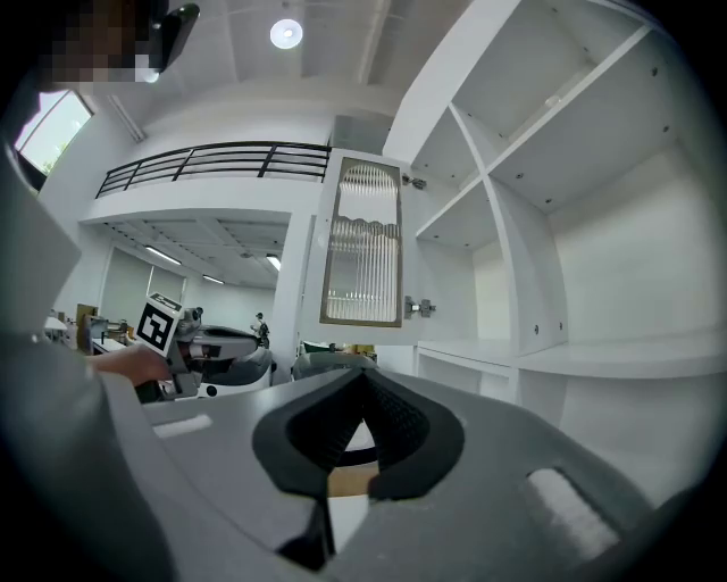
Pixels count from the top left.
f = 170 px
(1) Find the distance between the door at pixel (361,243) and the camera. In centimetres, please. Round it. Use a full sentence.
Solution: In this image, the depth of the door at pixel (361,243) is roughly 46 cm.
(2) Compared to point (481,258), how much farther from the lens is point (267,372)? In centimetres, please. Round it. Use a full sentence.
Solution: The distance from the camera to point (267,372) minus the distance to point (481,258) comes out to 43 cm.
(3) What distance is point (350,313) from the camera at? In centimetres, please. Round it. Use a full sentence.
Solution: The picture puts point (350,313) at a depth of 42 cm.
